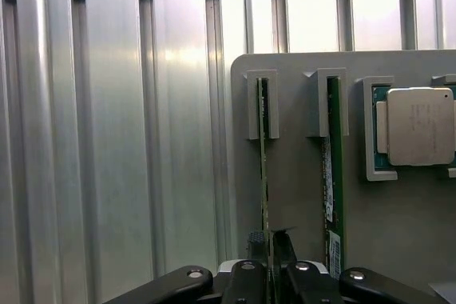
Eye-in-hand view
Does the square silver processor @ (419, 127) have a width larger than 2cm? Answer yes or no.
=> yes
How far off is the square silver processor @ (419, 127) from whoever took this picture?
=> The camera is 6.8in from the square silver processor @ (419, 127).
